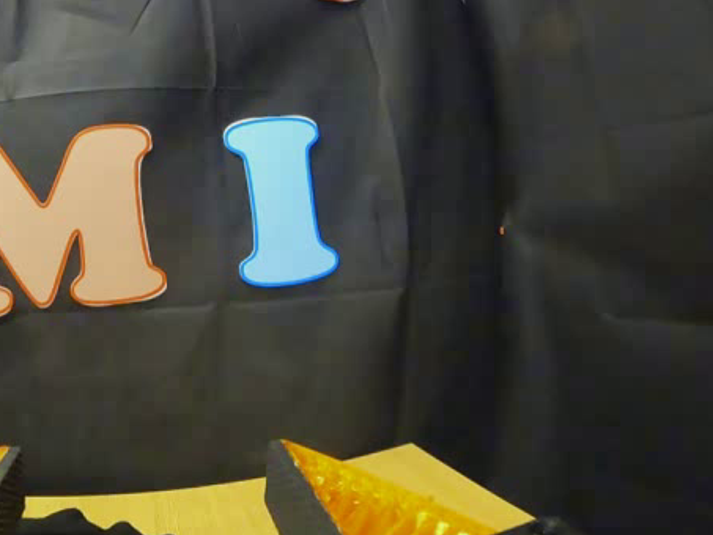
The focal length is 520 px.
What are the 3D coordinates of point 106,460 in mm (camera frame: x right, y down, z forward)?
(-355, 343, 677)

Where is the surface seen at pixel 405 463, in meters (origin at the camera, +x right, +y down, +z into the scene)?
(0.111, 0.363, 0.829)

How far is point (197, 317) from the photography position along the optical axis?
745mm

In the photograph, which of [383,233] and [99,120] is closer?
[99,120]

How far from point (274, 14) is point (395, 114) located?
0.29m

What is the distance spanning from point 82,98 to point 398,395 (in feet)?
2.54

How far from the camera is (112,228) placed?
2.247 ft

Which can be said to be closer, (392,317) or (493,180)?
(392,317)

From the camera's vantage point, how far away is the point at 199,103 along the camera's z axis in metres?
0.76

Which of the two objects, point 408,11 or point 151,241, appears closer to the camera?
point 151,241

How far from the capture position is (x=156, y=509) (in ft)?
2.11

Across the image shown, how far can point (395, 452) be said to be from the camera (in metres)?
0.88

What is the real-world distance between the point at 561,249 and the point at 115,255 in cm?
83.6

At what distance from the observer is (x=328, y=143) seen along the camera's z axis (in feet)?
2.84

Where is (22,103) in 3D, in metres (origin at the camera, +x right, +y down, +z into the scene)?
(-0.482, -0.296, 0.631)

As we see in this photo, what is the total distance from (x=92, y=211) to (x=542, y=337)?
35.61 inches

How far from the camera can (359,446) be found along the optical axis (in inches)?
34.37

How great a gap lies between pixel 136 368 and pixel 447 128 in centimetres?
75.6

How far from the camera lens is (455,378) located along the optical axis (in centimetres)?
98.8

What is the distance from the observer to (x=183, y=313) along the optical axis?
2.411 feet

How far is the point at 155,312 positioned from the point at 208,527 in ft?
1.21
